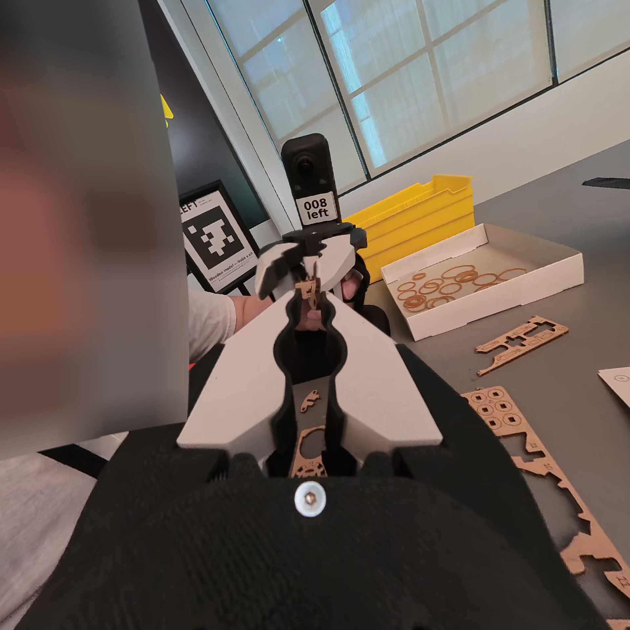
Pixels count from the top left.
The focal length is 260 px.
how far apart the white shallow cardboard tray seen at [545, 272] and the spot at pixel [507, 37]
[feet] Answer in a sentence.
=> The segment joining the white shallow cardboard tray seen at [545, 272] and the spot at pixel [507, 37] has a length of 10 ft.
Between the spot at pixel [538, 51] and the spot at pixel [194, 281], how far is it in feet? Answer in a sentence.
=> The straight-line distance between the spot at pixel [194, 281] and the spot at pixel [538, 51] is 10 ft.
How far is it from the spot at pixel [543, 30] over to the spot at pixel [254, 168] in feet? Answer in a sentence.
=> The distance separating the spot at pixel [543, 30] and the spot at pixel [254, 168] is roughly 8 ft.
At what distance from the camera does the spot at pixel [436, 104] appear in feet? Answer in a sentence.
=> In camera coordinates, the spot at pixel [436, 104] has a depth of 7 ft.
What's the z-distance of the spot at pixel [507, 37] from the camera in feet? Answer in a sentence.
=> The spot at pixel [507, 37] sits 7 ft from the camera.
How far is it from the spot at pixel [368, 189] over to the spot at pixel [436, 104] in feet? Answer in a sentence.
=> The distance separating the spot at pixel [368, 189] and the spot at pixel [436, 104] is roughly 3 ft.
